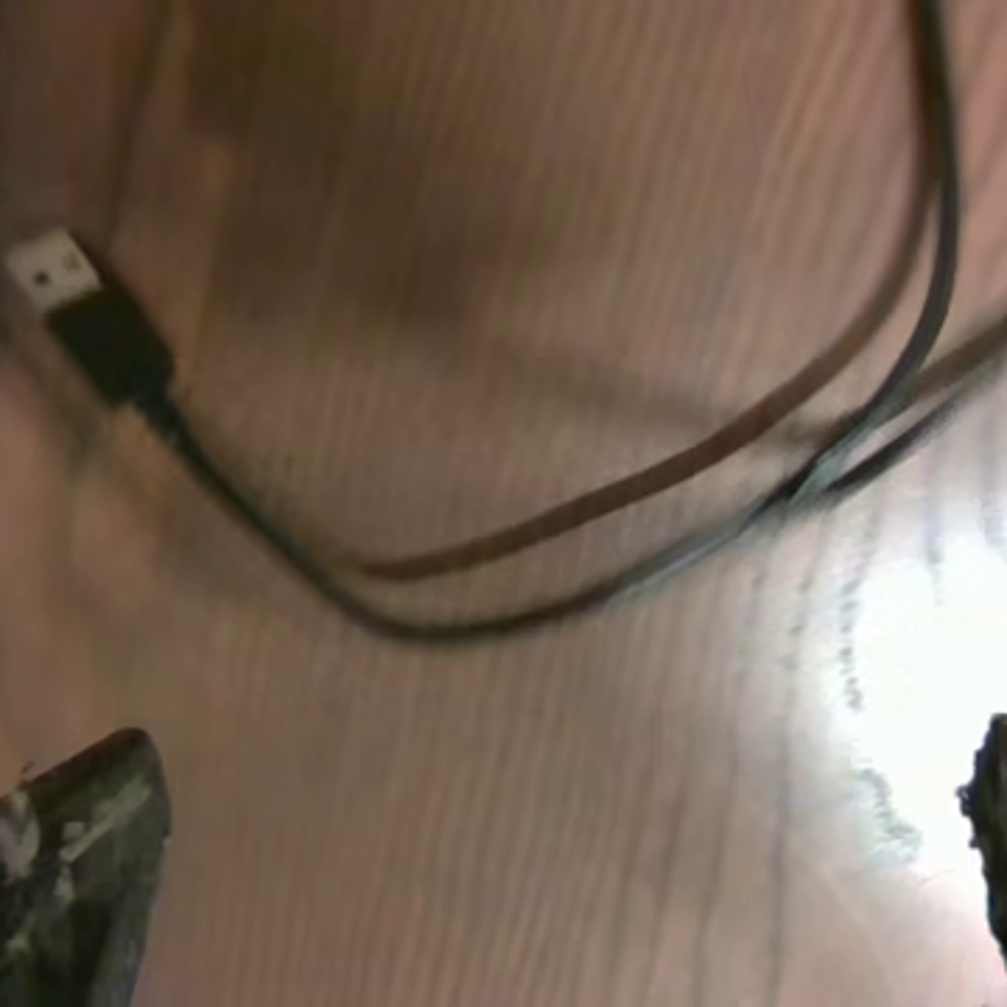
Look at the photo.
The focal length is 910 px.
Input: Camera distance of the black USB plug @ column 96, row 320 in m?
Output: 0.187 m
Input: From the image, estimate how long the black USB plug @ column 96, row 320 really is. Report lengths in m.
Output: 0.039 m
